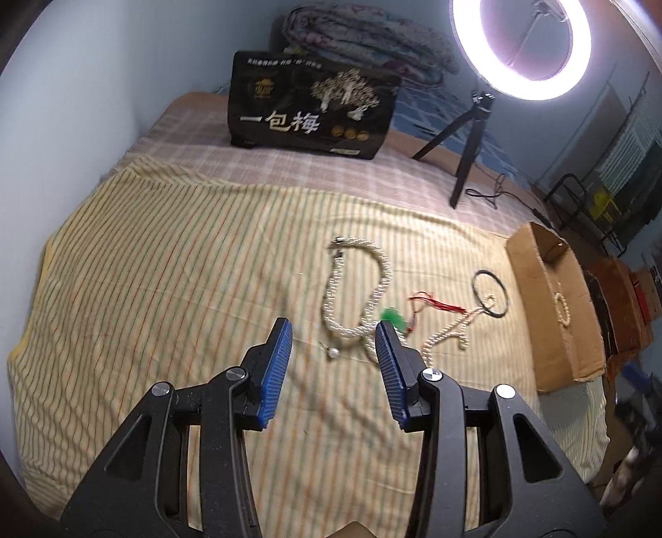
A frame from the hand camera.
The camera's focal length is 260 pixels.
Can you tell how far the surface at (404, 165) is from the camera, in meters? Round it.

It's 0.41 m away.

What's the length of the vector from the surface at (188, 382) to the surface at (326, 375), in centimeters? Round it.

Roughly 11 cm.

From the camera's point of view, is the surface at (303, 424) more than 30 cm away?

No

